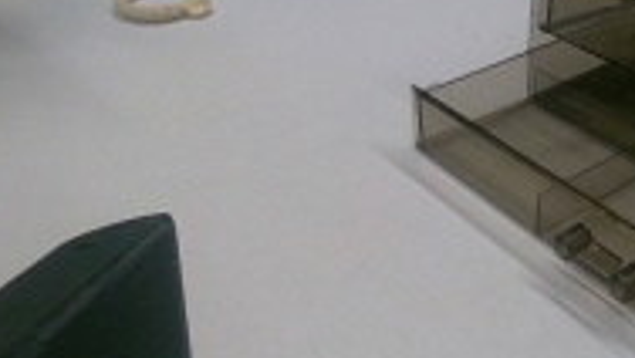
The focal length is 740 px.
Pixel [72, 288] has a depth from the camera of 0.08 meters.
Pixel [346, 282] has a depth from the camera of 0.25 meters.
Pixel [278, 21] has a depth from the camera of 0.45 meters.
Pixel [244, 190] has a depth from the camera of 0.30 meters.
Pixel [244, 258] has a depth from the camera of 0.27 meters.
